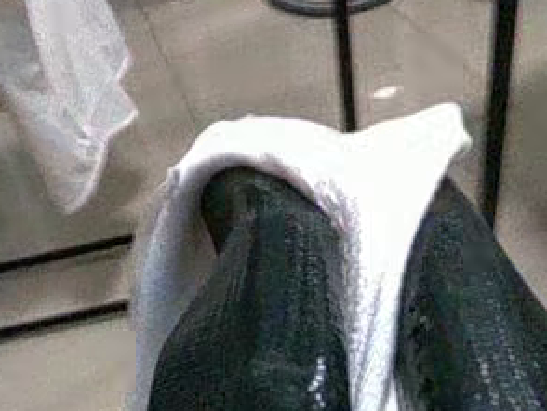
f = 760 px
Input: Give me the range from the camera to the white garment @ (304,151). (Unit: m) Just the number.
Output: 0.09
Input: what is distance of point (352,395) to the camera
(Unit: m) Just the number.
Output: 0.06
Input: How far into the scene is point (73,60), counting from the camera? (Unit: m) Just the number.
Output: 0.91
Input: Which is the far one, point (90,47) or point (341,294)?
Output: point (90,47)
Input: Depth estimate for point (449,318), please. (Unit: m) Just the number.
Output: 0.06
